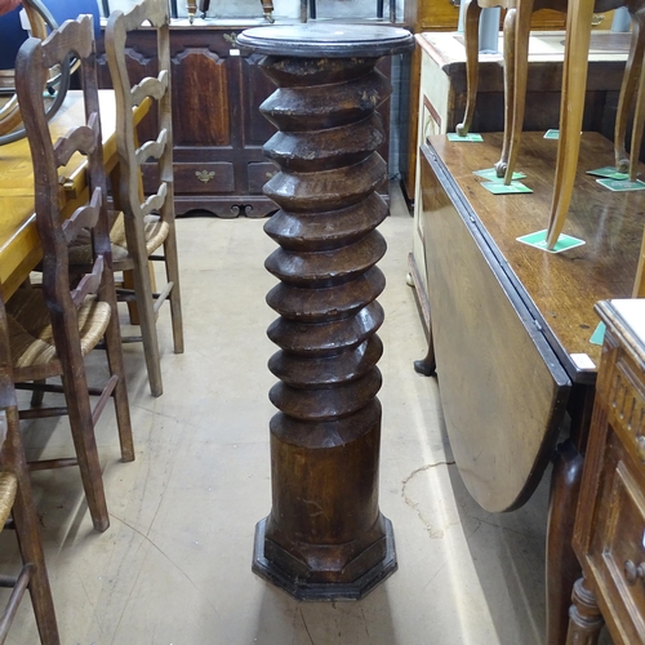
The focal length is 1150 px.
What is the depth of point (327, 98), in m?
1.884
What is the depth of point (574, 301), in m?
1.908
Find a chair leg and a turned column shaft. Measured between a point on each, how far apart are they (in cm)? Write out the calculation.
Chair leg: at (118, 372), depth ≈ 252.5 cm
Turned column shaft: at (324, 312), depth ≈ 200.8 cm
Offset across the image ≈ 47.1 cm
Depth offset = 252.5 - 200.8 = 51.7 cm
Distance = √(offset across the image² + depth offset²) = √(47.1² + 51.7²) = 69.9 cm
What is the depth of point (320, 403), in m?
2.093
